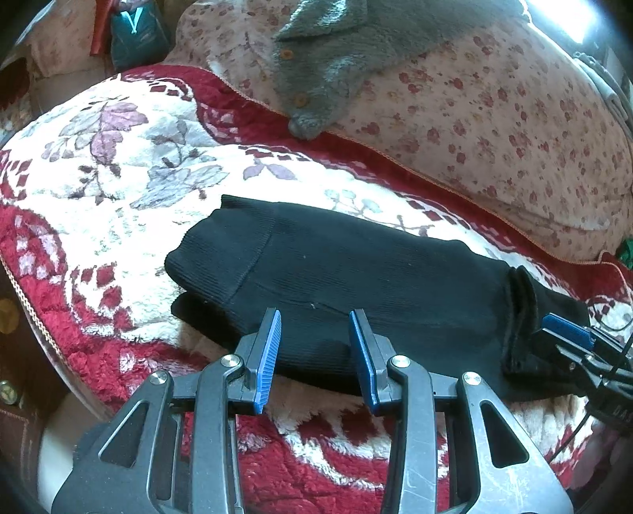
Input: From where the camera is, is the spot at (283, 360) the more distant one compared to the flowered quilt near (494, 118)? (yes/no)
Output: No.
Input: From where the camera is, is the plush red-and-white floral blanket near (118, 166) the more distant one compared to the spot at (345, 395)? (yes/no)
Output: Yes.
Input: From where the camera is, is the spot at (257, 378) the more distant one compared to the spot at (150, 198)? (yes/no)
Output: No.
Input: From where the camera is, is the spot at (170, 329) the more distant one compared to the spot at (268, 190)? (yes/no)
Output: No.
